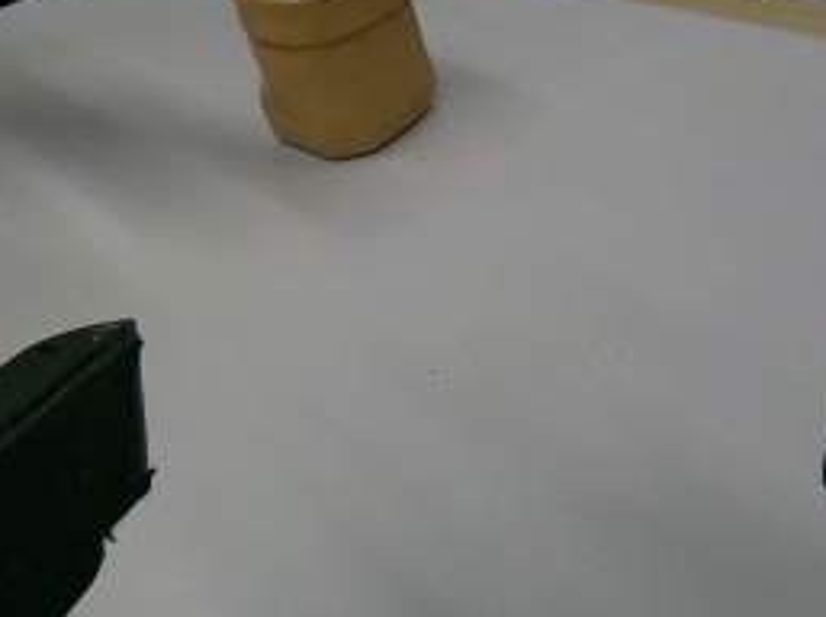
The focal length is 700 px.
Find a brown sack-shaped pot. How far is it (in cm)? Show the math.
Position in the image: (335, 40)
Opposite edges: (261, 73), (419, 31)
Size in the image = √((419 − 261)² + (73 − 31)²) = 163 px
Real size ≈ 7.4 cm
Distance = focal length × real size / size in the image = 700 × 7.4 / 163 = 31.8 cm
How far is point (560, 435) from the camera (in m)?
0.20
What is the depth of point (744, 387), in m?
0.21
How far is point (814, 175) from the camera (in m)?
0.28
